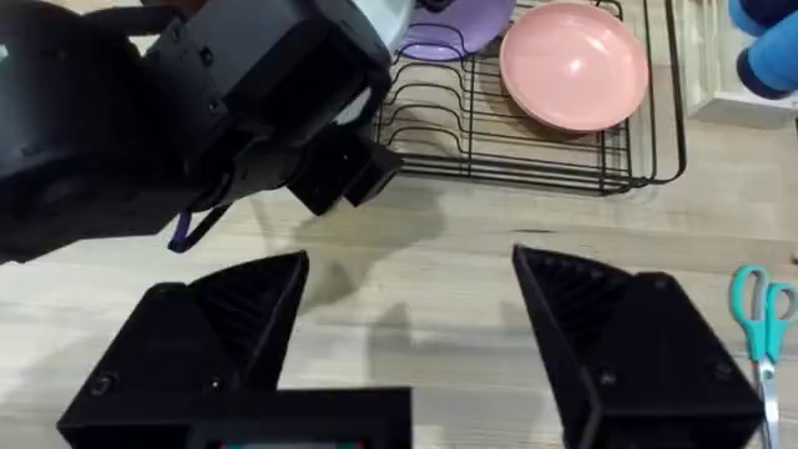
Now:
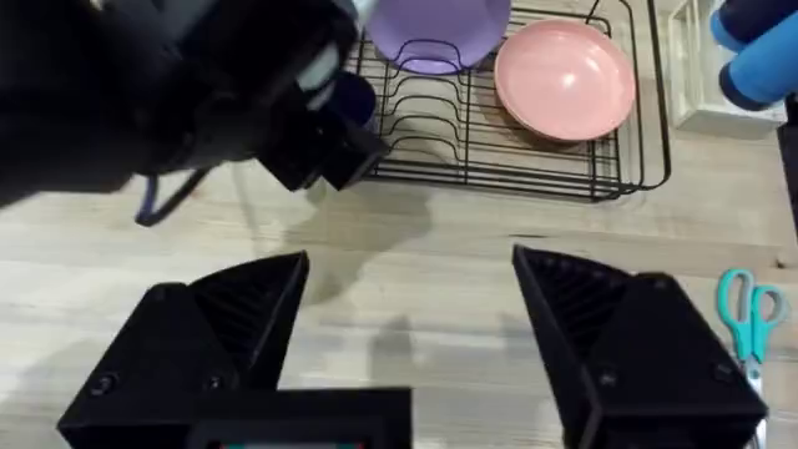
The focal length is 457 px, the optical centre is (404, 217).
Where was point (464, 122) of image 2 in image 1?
[467, 112]
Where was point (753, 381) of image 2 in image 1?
[765, 381]
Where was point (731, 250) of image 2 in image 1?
[745, 245]
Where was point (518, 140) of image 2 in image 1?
[523, 130]
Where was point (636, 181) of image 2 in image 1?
[648, 174]
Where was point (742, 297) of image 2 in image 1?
[756, 295]
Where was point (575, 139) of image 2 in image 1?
[584, 129]
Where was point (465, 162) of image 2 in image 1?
[469, 154]
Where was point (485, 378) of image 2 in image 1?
[489, 379]
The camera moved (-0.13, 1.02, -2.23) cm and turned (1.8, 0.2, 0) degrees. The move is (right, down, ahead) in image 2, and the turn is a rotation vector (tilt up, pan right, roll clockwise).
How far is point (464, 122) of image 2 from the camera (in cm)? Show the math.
Match in image 1: (467, 112)
Lens distortion: small
With the camera's turn undone = (467, 112) rotated by (-1.8, -0.2, 0) degrees = (465, 127)
Shift in y = 127 − 122 = 5 px, too small to triangulate
Depth by eye ≈ 58.9 cm
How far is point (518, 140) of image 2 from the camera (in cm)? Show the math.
Match in image 1: (523, 130)
Lens distortion: small
With the camera's turn undone = (523, 130) rotated by (-1.8, -0.2, 0) degrees = (521, 145)
Shift in y = 145 − 140 = 5 px, too small to triangulate
Depth by eye ≈ 58.3 cm
